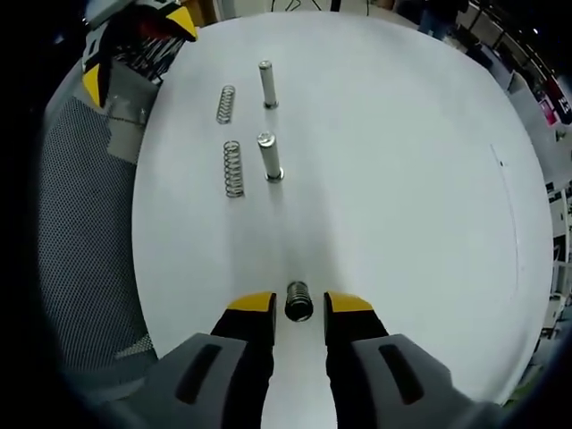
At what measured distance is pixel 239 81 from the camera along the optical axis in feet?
0.65

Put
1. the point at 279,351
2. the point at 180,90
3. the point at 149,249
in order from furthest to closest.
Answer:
the point at 180,90, the point at 149,249, the point at 279,351

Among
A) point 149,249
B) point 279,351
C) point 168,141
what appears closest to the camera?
point 279,351

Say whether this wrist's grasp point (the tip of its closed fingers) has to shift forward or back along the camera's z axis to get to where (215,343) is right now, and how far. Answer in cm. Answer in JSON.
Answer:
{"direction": "back", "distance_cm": 6.9}

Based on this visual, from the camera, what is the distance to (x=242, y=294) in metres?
0.14

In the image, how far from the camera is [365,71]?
0.678ft

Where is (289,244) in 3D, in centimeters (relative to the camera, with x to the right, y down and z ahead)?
(-0.3, 2.6, 15.4)

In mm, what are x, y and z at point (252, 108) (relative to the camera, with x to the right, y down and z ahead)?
(-46, -117, 187)

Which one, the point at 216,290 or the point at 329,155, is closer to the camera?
the point at 216,290

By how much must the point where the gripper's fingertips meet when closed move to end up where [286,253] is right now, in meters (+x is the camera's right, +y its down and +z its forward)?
(-0.010, -0.029, 0.027)

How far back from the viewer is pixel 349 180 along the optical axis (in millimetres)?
166

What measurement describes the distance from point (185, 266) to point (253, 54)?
306 millimetres

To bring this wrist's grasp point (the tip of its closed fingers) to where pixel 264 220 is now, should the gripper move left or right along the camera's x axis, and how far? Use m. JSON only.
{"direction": "left", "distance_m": 0.029}

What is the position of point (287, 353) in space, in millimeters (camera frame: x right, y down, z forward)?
(-5, 122, 132)

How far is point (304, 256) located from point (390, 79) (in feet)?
0.91

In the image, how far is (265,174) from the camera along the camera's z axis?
0.17m

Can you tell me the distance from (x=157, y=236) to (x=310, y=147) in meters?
0.18

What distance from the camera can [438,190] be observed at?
0.17 metres

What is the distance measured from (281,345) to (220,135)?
212 mm

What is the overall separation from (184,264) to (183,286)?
2.2cm

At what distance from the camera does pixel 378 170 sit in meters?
0.17

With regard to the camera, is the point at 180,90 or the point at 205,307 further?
the point at 180,90

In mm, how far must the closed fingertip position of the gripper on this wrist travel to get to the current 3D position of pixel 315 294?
24

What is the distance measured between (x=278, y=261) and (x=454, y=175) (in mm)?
232

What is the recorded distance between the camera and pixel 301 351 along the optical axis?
0.13 m

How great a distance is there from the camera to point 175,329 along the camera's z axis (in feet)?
0.44

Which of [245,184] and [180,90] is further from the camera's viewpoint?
[180,90]
